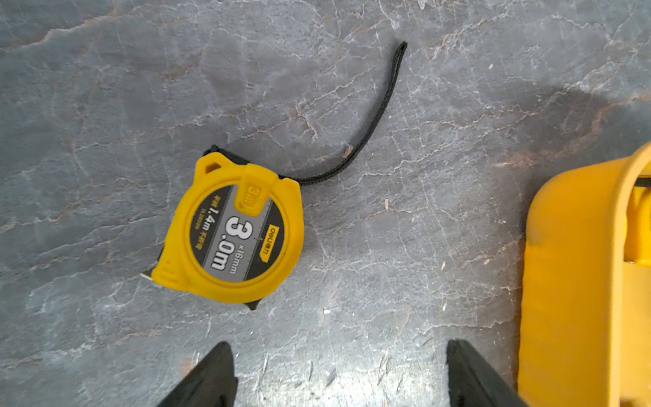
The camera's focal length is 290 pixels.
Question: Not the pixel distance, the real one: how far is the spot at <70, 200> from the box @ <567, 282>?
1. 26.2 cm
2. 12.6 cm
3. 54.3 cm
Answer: 1

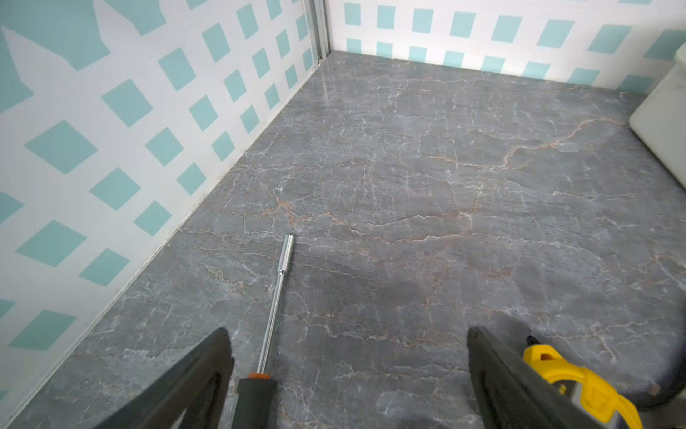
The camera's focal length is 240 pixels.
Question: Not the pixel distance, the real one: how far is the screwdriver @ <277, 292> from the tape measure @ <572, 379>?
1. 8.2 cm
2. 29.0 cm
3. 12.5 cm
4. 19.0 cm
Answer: 4

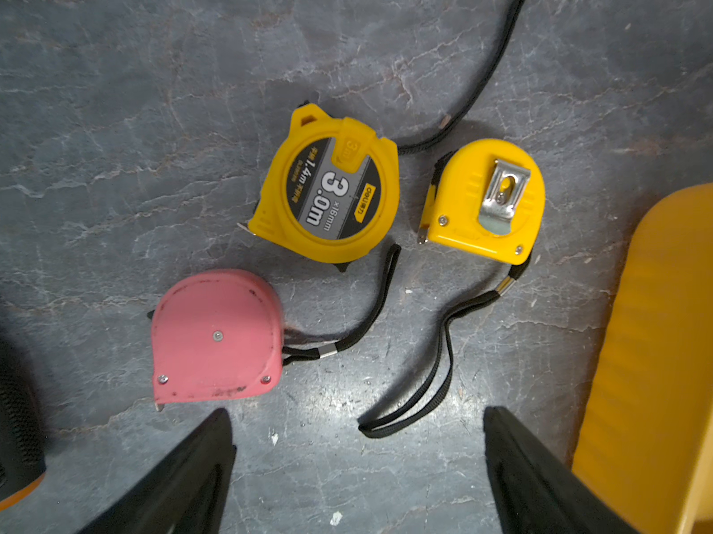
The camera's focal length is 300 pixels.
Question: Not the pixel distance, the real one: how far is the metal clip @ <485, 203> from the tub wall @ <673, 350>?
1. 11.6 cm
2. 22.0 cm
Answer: 1

